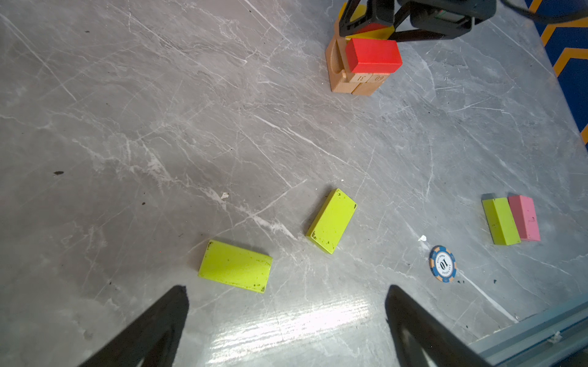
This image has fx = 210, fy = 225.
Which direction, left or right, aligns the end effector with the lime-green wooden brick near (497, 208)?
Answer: right
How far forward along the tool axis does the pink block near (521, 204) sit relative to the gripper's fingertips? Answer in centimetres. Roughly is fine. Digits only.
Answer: 19
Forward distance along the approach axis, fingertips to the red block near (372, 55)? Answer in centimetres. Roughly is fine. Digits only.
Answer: 19
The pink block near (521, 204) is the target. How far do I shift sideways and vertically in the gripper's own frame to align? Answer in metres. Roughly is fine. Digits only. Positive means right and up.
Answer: +0.35, -0.08
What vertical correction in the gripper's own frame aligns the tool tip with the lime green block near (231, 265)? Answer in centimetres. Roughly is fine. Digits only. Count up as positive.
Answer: -6
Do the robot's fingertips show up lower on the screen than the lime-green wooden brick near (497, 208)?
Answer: yes
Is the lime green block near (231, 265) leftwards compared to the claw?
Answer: yes
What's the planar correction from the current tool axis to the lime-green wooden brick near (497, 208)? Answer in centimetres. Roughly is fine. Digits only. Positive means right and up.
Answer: +30, -8
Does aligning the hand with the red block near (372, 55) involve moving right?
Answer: yes
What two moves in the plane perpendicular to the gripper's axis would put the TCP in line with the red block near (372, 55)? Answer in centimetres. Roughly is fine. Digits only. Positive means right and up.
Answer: +10, +10
